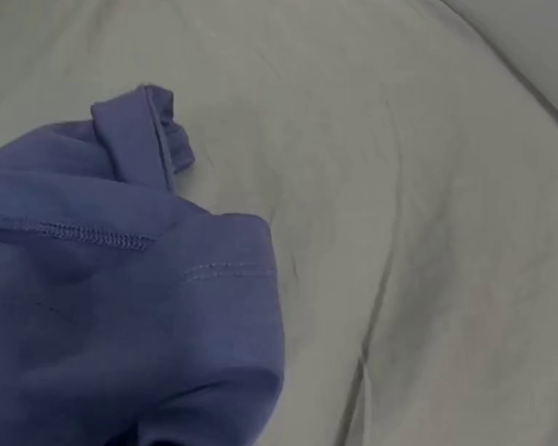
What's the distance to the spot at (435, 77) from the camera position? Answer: About 22.8 cm from the camera.
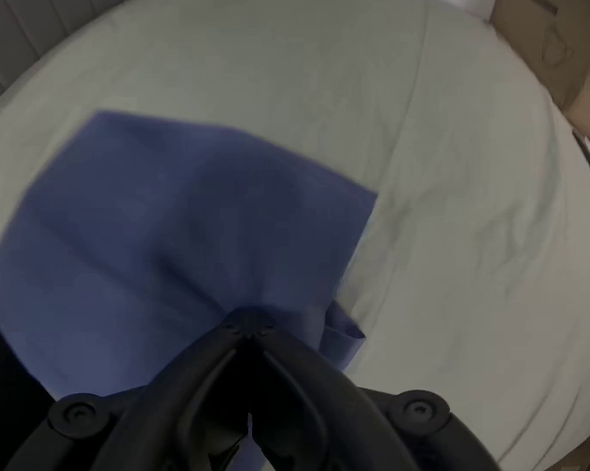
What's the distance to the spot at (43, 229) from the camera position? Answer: About 13.2 cm from the camera.
